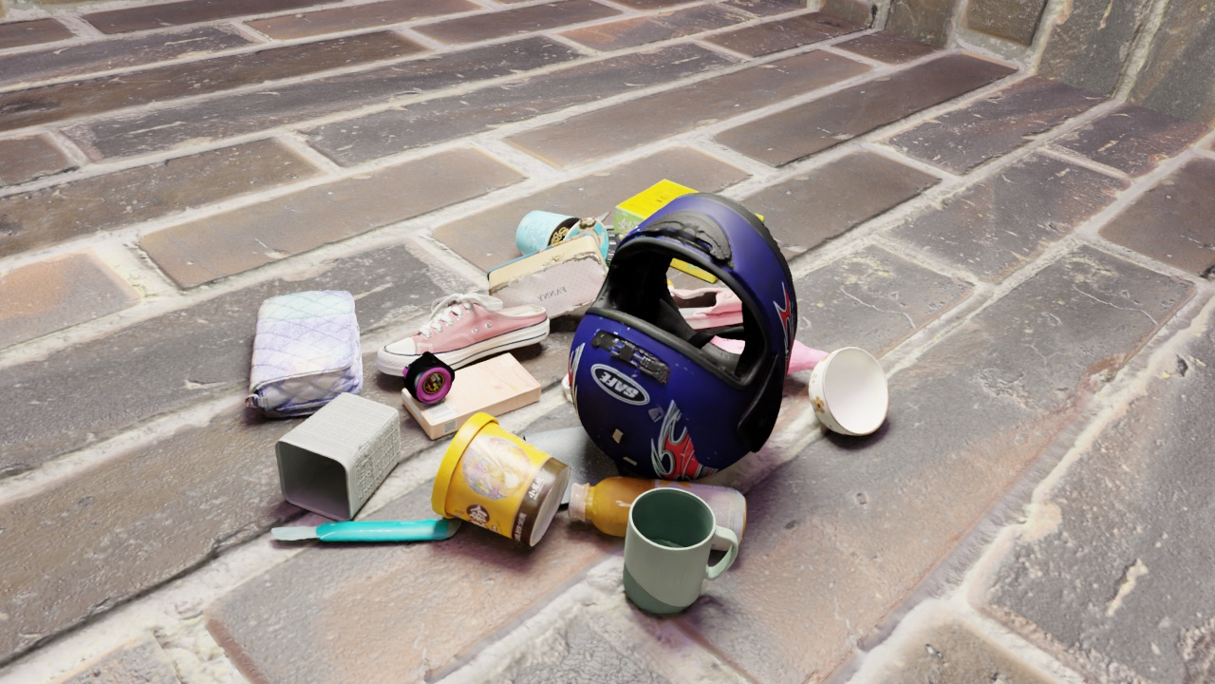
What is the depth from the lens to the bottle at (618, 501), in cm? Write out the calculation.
Edges: (568, 505), (746, 509)
Real span across the view ≈ 19.3 cm
Apparent span = √((746 − 568)² + (509 − 505)²) = 178 px
Focal length ≈ 870 px
Distance = focal length × real span / apparent span = 870 × 19.3 / 178 = 94.3 cm
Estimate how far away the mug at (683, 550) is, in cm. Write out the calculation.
Edges: (670, 487), (670, 614)
Real span across the view ≈ 12.7 cm
Apparent span = 614 − 487 = 127 px
Distance = focal length × real span / apparent span = 870 × 12.7 / 127 = 87.0 cm
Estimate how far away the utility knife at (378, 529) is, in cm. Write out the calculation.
Edges: (271, 534), (457, 529)
Real span across the view ≈ 19.8 cm
Apparent span = √((457 − 271)² + (534 − 529)²) = 186 px
Distance = focal length × real span / apparent span = 870 × 19.8 / 186 = 92.6 cm
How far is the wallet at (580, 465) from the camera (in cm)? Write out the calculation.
Edges: (527, 433), (566, 504)
Real span across the view ≈ 9.5 cm
Apparent span = √((566 − 527)² + (504 − 433)²) = 81 px
Distance = focal length × real span / apparent span = 870 × 9.5 / 81 = 102.0 cm
